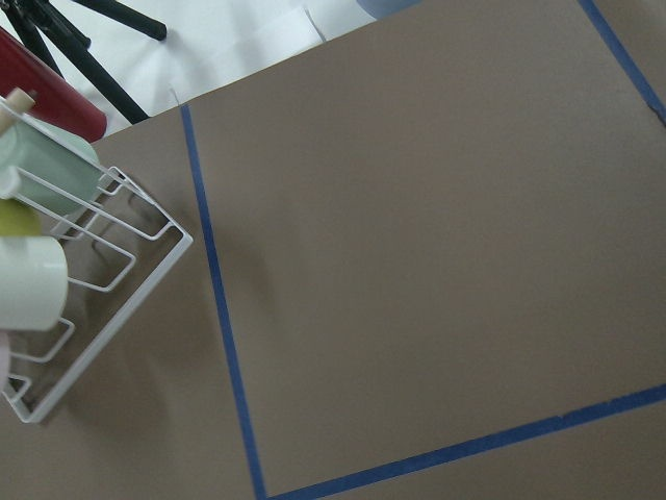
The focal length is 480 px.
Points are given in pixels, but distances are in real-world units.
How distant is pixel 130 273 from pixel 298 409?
21.3 centimetres

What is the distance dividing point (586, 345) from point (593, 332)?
0.035ft

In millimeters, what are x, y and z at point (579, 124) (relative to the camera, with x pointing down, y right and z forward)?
(-106, 203, 400)

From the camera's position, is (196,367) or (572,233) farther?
(196,367)

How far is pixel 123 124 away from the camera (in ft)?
2.172

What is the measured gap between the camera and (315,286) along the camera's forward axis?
1.368 ft

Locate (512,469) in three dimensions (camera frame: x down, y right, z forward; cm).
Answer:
(15.2, 12.5, 33.8)

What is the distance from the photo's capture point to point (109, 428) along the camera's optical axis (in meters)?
0.429

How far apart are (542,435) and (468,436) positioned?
0.165 feet

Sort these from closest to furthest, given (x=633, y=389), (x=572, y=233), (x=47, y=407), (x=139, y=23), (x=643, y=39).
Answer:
(x=633, y=389), (x=572, y=233), (x=643, y=39), (x=47, y=407), (x=139, y=23)

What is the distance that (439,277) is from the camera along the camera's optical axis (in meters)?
0.392

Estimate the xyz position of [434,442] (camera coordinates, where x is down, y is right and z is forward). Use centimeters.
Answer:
(13.9, 7.4, 35.6)

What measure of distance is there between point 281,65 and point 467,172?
22.6cm

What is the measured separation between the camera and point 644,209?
0.366 meters

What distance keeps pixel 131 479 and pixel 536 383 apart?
33.9 centimetres

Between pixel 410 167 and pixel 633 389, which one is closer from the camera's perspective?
pixel 633 389

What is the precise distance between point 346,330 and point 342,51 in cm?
27.8

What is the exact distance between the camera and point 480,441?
0.349m

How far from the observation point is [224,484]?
0.388m

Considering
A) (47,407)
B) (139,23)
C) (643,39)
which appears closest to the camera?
(643,39)

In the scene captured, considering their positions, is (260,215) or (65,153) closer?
(65,153)

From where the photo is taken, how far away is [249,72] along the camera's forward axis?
0.633 metres

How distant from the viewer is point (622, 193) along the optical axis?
0.374 meters
